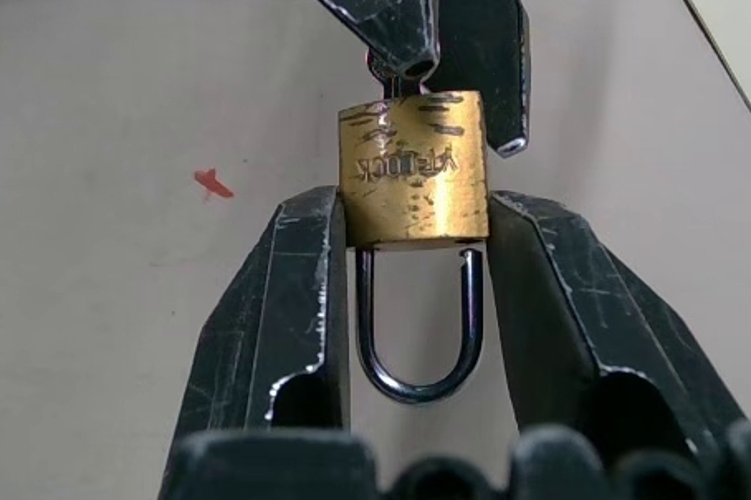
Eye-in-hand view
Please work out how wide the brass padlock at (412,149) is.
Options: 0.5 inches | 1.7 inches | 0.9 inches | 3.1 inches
0.9 inches
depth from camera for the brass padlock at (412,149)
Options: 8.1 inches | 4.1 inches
4.1 inches
